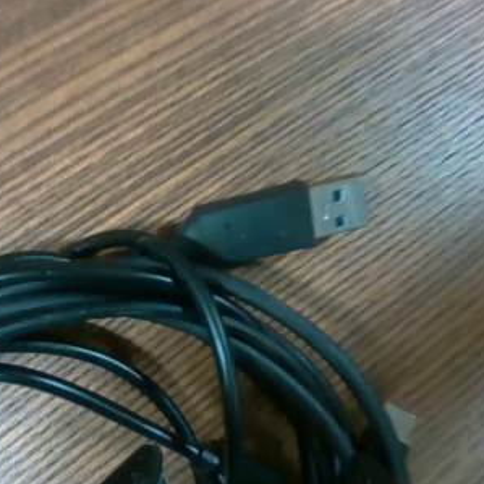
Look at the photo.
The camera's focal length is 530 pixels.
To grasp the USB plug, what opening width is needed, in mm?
In reality, the USB plug is 15 millimetres wide.
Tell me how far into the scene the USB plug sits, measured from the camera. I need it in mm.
The distance from the camera to the USB plug comes out to 116 millimetres.
